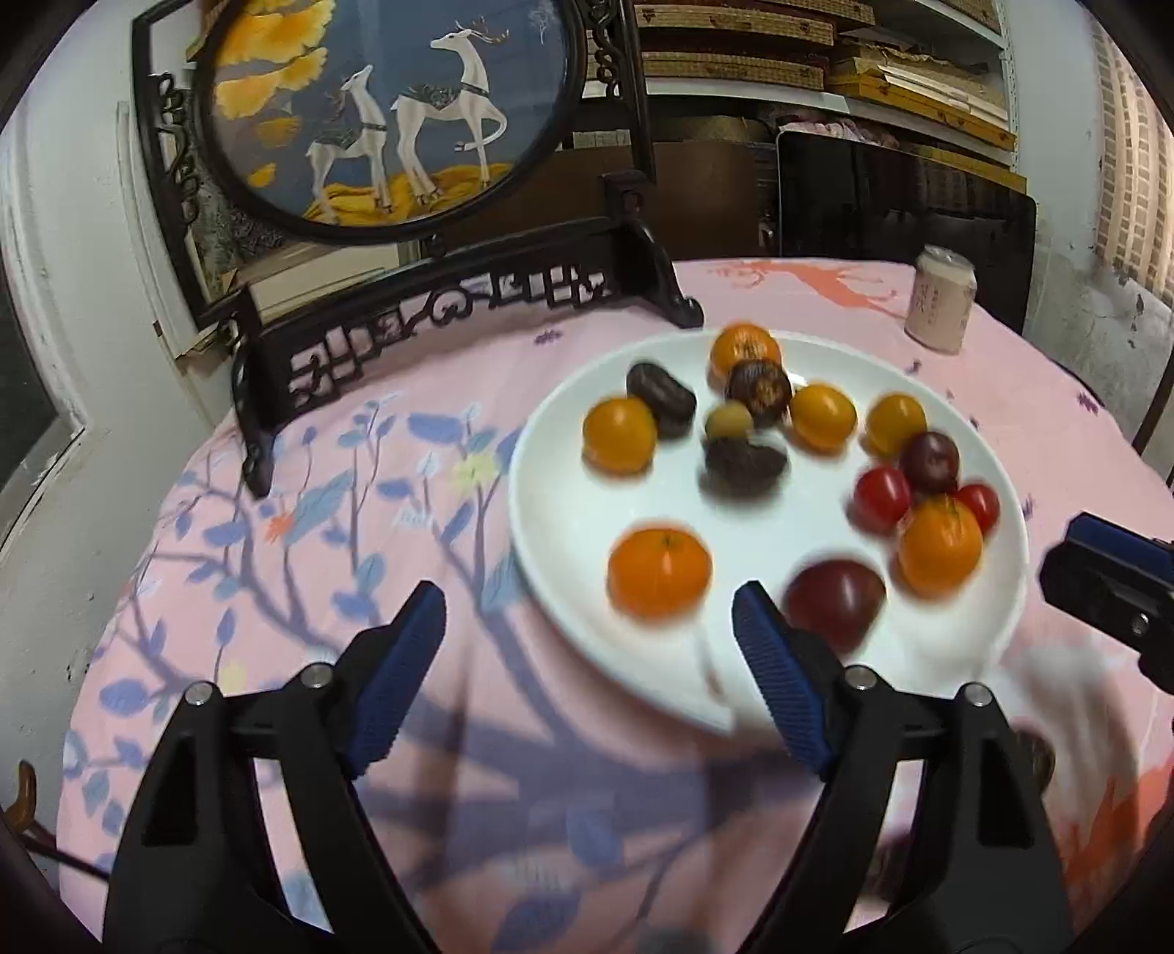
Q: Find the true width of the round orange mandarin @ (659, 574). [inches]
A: 1.5 in
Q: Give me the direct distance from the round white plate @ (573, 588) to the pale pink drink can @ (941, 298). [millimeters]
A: 397 mm
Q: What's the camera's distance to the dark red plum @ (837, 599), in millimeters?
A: 125 mm
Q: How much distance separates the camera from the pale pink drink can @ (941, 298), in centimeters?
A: 28.9 cm
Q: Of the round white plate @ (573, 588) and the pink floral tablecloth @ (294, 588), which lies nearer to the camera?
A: the round white plate
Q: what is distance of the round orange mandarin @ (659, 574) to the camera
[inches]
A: 6.0 in
